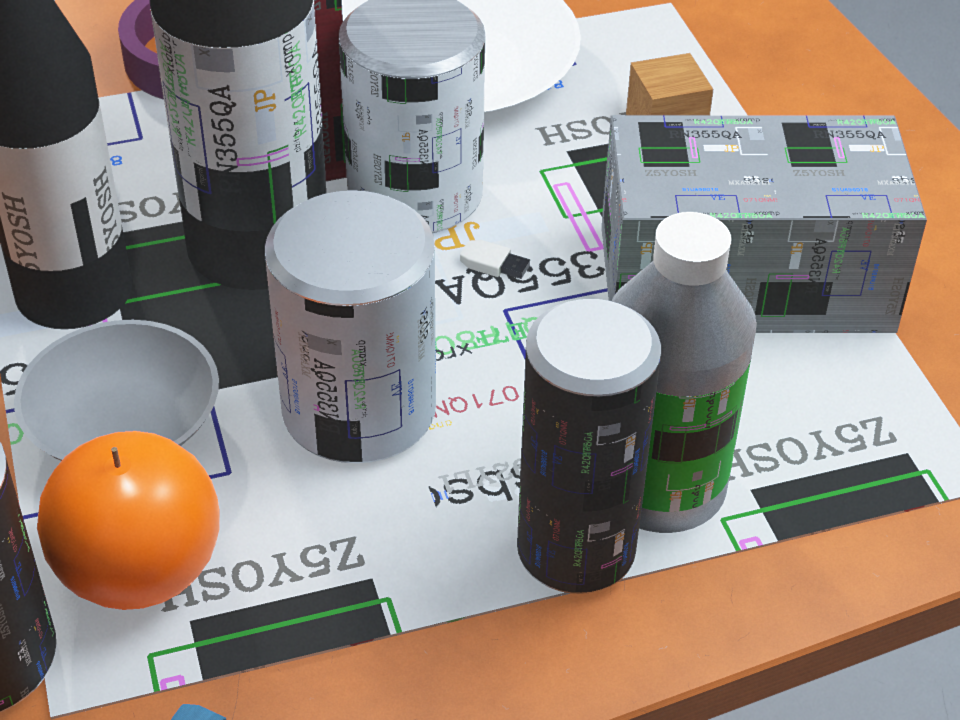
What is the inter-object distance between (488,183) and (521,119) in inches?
2.42

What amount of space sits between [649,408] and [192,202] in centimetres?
29.2

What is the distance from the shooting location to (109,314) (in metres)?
0.85

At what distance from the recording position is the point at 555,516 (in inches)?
27.46

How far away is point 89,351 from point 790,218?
343 mm

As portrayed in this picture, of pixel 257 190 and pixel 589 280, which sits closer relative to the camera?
pixel 257 190

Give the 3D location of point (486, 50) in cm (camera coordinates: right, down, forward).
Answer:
(0.4, -18.7, 101.5)

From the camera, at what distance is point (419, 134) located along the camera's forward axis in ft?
2.79

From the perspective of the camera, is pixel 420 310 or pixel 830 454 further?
pixel 830 454

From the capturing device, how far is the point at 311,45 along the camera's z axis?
796 mm

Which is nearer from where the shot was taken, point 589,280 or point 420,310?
point 420,310

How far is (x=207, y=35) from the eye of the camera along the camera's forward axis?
0.76 m

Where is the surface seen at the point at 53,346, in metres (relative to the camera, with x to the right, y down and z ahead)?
(-0.205, -0.006, 0.807)

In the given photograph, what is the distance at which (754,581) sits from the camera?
74.4 centimetres

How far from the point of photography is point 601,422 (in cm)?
65.2

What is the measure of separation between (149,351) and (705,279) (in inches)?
11.53

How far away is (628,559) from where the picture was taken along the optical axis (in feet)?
2.40
